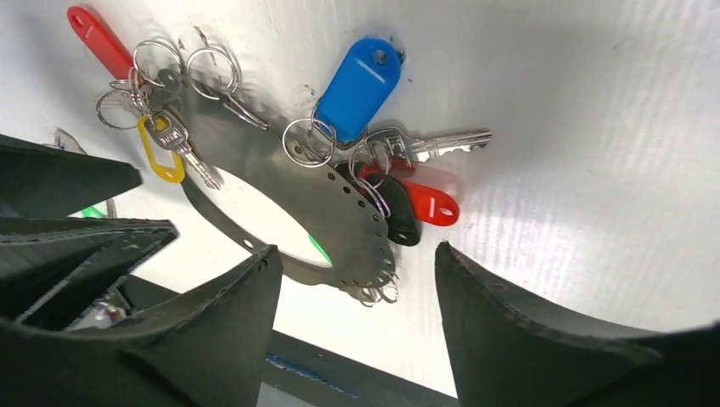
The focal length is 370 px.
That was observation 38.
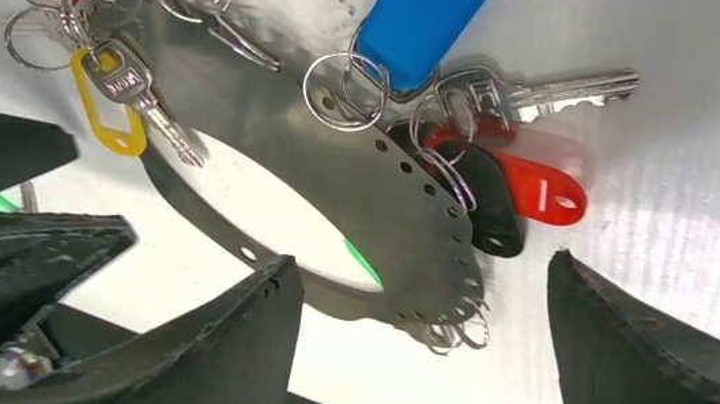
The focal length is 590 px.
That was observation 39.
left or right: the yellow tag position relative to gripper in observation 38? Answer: left
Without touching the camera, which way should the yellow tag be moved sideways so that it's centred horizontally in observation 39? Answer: right
